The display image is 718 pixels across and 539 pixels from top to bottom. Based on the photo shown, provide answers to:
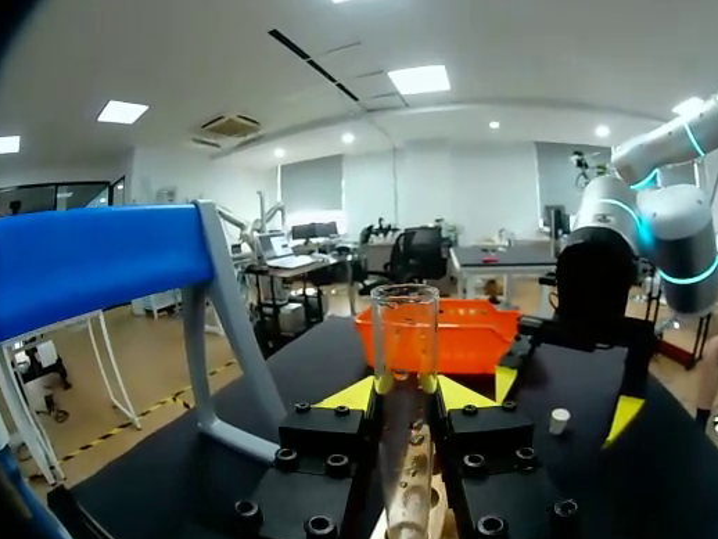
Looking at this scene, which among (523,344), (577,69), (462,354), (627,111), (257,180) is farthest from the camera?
(257,180)

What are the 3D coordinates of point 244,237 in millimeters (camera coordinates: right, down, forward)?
(-1093, -296, 2646)

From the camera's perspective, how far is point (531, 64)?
6.544 ft

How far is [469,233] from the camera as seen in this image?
4.902m

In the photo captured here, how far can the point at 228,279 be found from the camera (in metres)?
0.238

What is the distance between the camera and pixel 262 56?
2044 mm

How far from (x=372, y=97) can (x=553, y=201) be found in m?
3.617

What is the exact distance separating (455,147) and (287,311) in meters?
4.091

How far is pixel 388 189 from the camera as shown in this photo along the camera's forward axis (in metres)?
5.336

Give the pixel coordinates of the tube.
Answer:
(406, 366)

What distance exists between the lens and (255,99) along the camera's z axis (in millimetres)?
2927

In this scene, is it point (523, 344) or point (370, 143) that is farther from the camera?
point (370, 143)

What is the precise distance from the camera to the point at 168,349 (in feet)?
7.886

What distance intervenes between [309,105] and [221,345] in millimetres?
3003

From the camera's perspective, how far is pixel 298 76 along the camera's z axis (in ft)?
8.383

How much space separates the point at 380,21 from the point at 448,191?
3621 millimetres

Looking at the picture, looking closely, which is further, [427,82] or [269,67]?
[427,82]

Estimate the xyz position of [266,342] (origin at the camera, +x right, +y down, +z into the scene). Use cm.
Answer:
(-79.1, 61.2, 236.0)
